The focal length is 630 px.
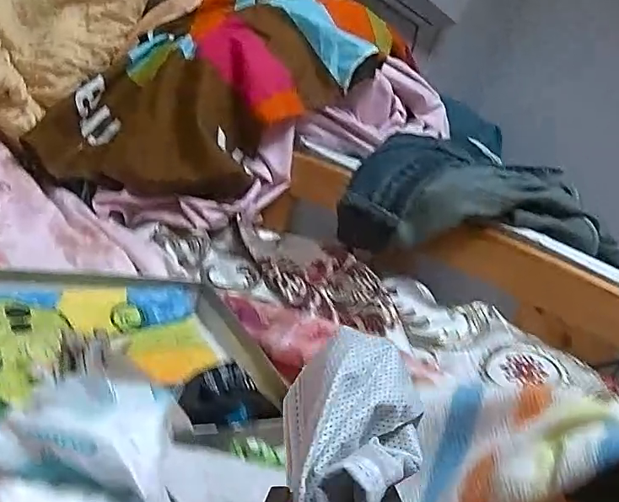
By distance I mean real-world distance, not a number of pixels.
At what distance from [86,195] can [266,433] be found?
50.3 centimetres

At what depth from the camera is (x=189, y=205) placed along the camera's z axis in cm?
76.4

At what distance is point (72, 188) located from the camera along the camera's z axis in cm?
80.3

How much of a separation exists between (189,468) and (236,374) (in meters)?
0.202

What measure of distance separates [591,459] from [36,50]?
933 millimetres

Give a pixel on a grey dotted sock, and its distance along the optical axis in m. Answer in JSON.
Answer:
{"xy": [355, 419], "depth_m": 0.140}

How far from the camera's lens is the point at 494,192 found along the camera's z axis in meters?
0.681

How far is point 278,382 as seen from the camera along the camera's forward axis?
1.700 ft

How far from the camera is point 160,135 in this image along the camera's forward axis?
0.777 meters

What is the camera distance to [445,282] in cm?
70.4

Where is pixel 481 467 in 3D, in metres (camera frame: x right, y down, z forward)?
(0.048, 0.060, 0.165)

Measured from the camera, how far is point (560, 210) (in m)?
0.715

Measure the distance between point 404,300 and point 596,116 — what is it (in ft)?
8.610

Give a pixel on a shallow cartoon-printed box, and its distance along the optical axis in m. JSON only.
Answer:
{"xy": [6, 351], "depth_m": 0.487}

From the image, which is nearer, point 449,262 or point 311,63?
point 449,262

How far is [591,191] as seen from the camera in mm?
2807

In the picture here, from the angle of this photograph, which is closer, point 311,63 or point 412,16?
point 311,63

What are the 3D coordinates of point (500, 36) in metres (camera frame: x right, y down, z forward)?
(0.938, -1.108, 2.960)

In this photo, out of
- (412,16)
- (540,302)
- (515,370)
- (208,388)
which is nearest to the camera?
(208,388)
